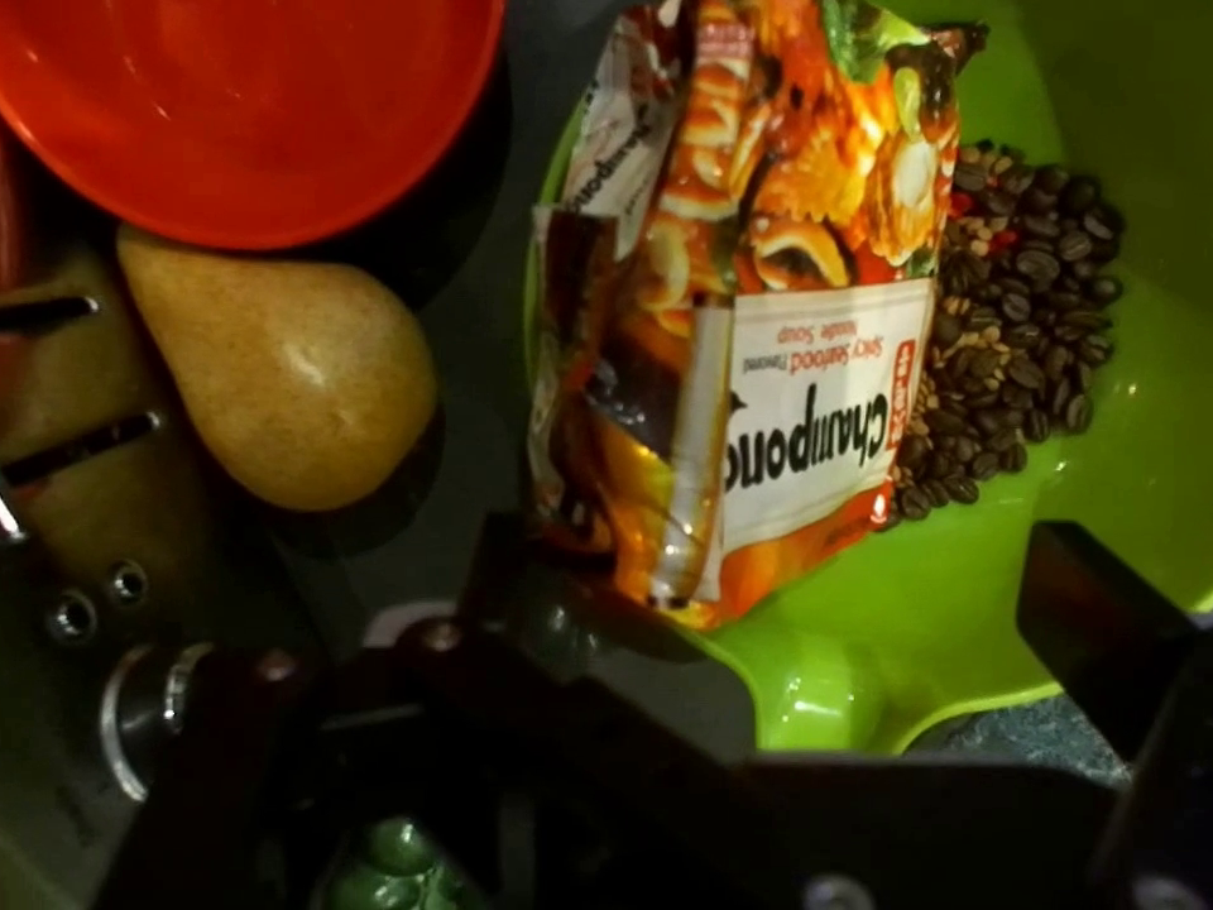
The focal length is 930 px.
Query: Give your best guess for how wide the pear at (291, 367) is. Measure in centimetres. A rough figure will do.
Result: 7 cm
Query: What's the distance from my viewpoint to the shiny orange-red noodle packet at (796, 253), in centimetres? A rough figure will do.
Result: 18 cm
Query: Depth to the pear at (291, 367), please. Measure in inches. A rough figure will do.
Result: 10 in
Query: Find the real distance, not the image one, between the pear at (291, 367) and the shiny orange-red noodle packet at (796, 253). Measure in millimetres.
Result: 136 mm
